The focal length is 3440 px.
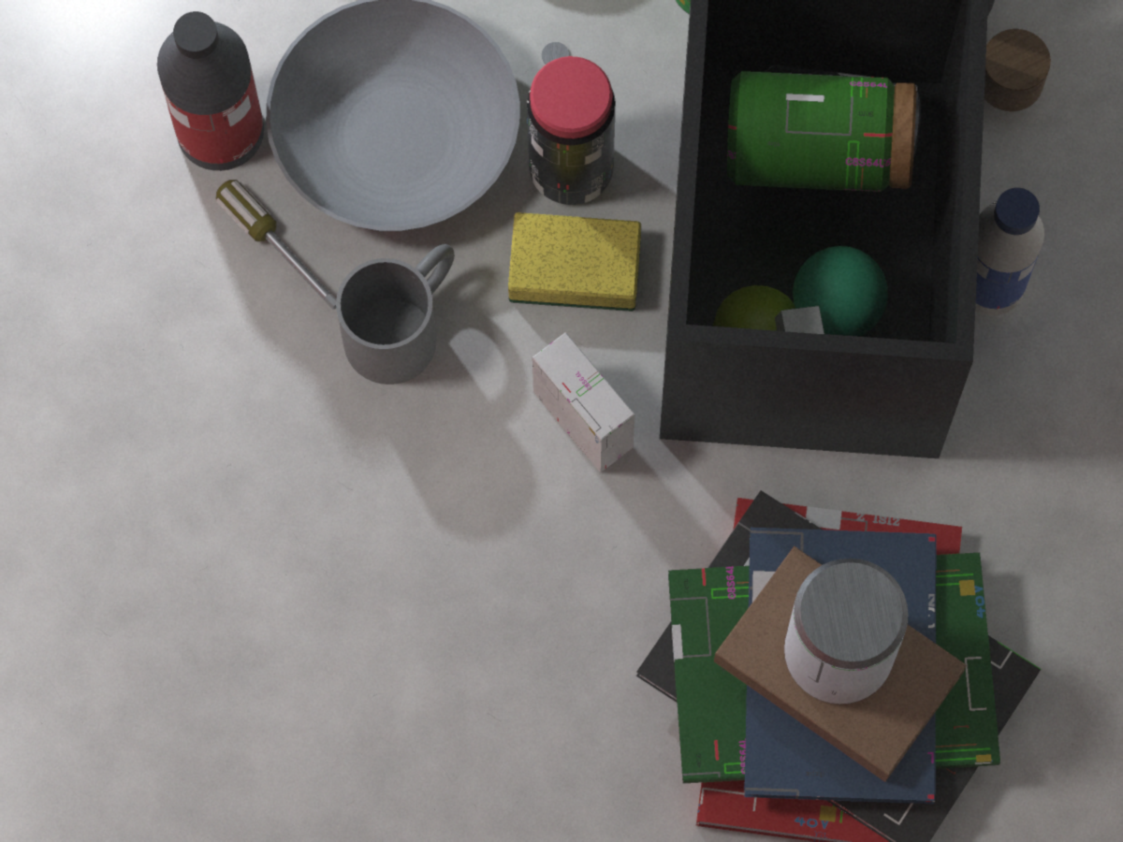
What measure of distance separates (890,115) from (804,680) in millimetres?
386

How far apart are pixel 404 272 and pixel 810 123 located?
31.2 cm

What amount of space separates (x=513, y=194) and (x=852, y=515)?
34.7cm

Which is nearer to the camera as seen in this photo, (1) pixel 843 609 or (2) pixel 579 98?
(1) pixel 843 609

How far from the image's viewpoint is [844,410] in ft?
7.746

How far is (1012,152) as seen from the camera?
99.29 inches

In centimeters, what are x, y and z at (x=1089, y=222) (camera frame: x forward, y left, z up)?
(250.6, -38.5, 14.5)

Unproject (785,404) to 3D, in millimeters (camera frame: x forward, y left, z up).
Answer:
(2359, -154, 11)

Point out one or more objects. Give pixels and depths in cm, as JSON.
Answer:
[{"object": "box", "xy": [583, 402], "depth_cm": 238.1}, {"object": "jar", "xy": [821, 132], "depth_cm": 232.3}]

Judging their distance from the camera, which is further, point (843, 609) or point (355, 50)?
point (355, 50)

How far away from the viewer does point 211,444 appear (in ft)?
8.060

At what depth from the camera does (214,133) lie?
2.451 metres

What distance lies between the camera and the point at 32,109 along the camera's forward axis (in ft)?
8.316

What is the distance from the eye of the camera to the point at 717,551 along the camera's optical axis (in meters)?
2.432

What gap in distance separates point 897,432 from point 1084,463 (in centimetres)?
14.8

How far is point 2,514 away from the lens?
244.2cm

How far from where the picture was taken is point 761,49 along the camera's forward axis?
8.204ft
